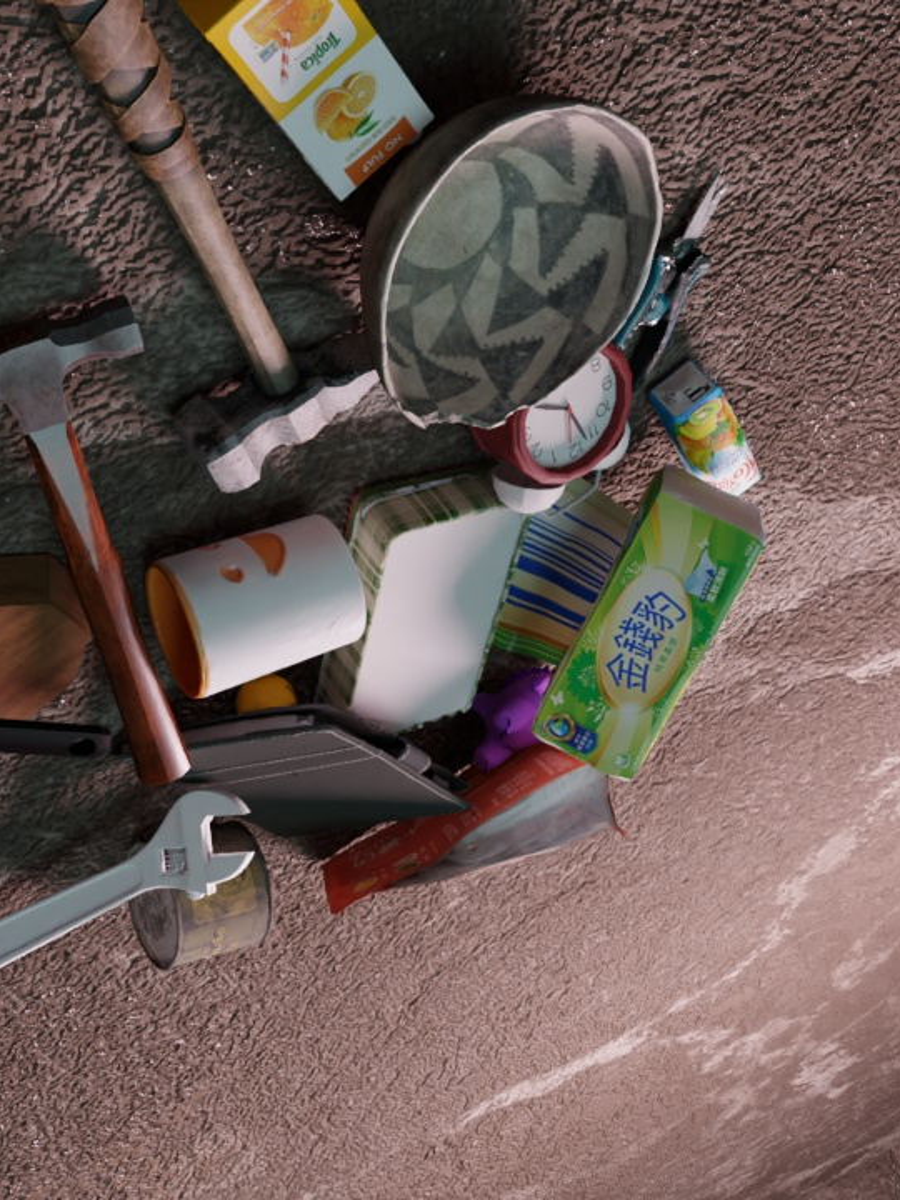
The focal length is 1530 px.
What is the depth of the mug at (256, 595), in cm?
88.7
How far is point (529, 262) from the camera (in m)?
0.74
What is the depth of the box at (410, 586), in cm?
100.1
